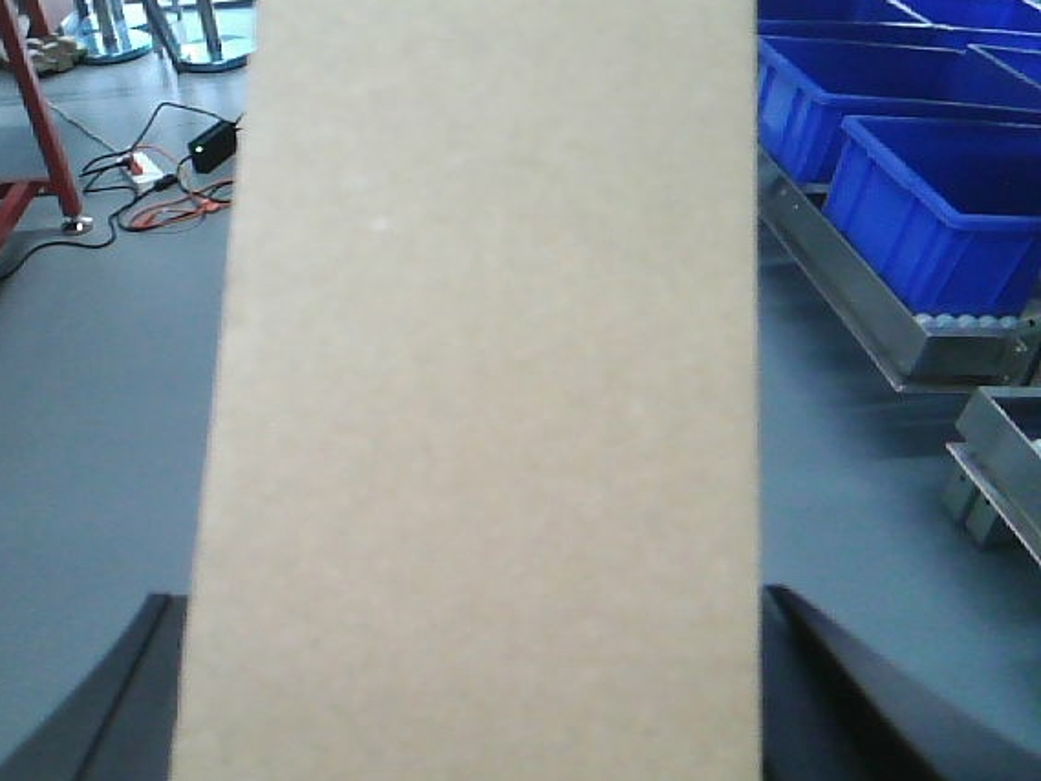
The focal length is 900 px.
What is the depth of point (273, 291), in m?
0.081
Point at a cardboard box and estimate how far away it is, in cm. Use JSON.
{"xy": [483, 416], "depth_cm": 7.9}
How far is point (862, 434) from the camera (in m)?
1.103
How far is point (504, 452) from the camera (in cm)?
7.9
